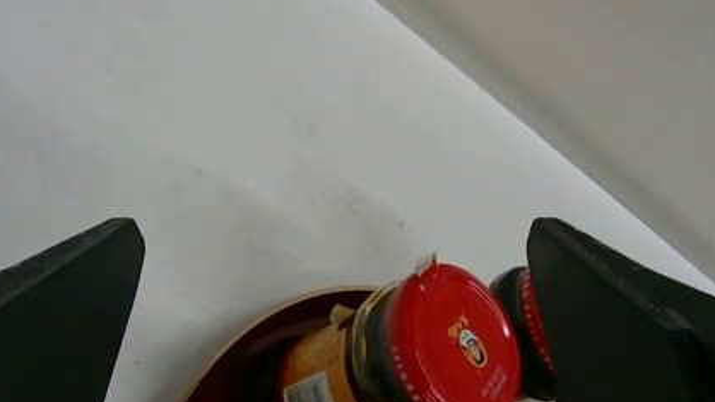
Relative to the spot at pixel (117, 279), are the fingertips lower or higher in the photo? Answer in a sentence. In the photo, the fingertips appear higher than the spot at pixel (117, 279).
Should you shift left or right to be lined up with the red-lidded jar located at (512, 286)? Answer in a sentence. Relative to the end effector, the red-lidded jar located at (512, 286) falls on the right.
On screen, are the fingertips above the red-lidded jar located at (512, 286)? Yes.
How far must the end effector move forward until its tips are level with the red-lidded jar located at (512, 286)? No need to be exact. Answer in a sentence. The forward distance from the fingertips along the gripper's pointing direction to the red-lidded jar located at (512, 286) is 7 cm.
